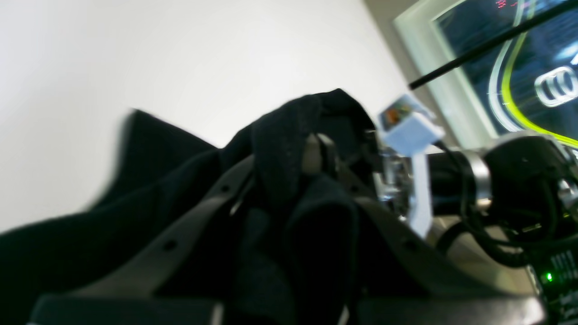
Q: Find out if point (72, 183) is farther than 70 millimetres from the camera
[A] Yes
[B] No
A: A
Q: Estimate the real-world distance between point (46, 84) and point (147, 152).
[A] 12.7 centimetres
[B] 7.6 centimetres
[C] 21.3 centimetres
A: B
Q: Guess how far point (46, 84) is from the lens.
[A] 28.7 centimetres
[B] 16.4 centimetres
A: B
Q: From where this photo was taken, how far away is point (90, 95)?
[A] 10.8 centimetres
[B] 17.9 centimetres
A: B
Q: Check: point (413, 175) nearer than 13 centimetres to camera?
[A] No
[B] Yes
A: A
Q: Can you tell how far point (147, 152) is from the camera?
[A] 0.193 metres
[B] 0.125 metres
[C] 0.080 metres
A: A
